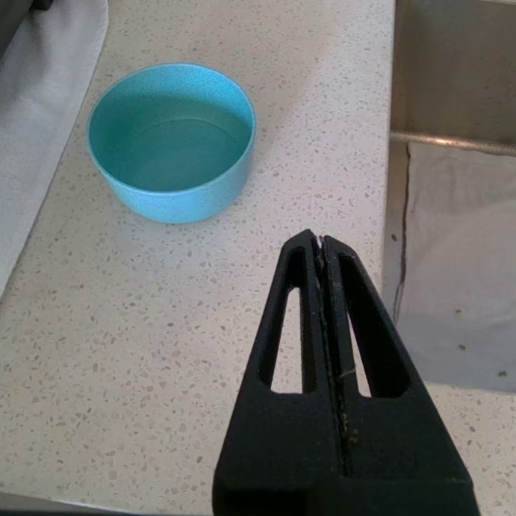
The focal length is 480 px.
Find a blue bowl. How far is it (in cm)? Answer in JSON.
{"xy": [169, 143], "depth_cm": 35.5}
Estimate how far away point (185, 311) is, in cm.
31.7
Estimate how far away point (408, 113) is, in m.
0.591
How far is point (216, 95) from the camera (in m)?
0.336
